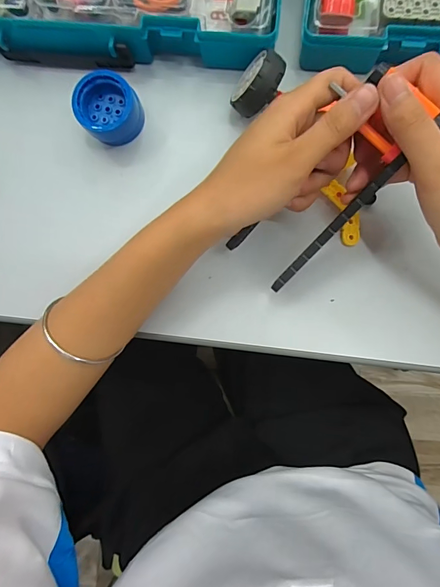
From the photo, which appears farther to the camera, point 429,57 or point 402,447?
point 402,447

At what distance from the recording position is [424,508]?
0.41m

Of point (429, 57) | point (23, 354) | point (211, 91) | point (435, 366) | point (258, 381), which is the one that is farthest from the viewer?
point (258, 381)

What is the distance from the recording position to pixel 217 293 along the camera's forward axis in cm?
31.7

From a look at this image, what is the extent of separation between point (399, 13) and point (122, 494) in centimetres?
56.7

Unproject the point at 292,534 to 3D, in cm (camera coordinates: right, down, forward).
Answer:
(5.7, 18.8, 29.6)

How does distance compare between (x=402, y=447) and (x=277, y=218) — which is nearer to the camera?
(x=277, y=218)

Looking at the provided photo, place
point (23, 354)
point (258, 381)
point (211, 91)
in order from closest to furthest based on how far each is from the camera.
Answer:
point (23, 354) → point (211, 91) → point (258, 381)

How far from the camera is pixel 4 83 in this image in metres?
0.35

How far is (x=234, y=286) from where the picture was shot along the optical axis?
1.035 feet

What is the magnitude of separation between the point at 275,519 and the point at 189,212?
26.1 cm

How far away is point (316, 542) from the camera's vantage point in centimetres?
28.4

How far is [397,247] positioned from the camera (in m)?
0.31

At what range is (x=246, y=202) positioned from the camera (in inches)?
9.31

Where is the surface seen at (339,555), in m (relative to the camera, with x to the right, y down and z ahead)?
(0.083, 0.183, 0.265)

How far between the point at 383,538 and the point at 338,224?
0.774 ft

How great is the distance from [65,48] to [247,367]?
15.31 inches

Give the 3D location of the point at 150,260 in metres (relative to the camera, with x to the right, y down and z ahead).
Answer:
(-0.046, -0.022, 0.249)

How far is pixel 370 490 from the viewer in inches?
13.77

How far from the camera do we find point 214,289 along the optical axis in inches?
12.47

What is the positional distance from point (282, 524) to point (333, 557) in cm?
5.5

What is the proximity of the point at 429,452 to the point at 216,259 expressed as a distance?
0.87 metres

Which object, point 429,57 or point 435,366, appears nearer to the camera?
point 429,57
